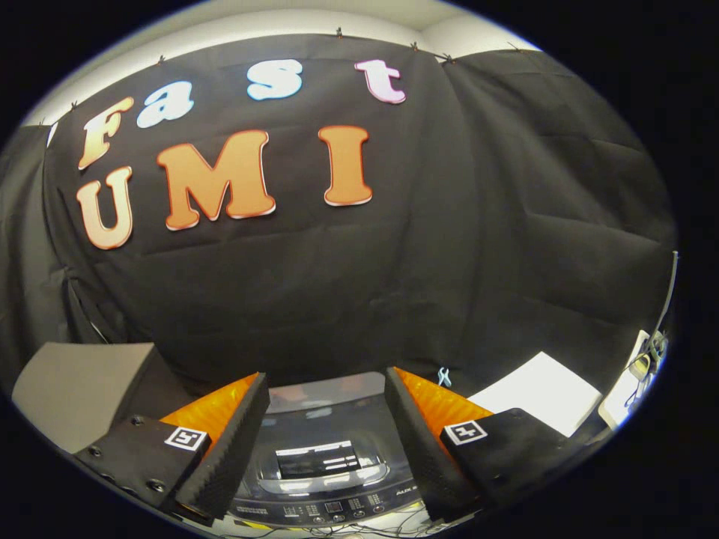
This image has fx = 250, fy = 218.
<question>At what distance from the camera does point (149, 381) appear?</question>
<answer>It's roughly 221 mm from the lens.</answer>
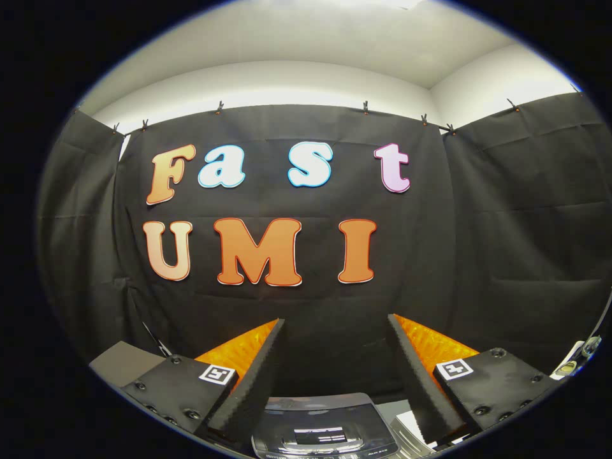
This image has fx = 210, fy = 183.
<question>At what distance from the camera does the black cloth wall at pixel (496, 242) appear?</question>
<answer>It's roughly 627 mm from the lens.</answer>
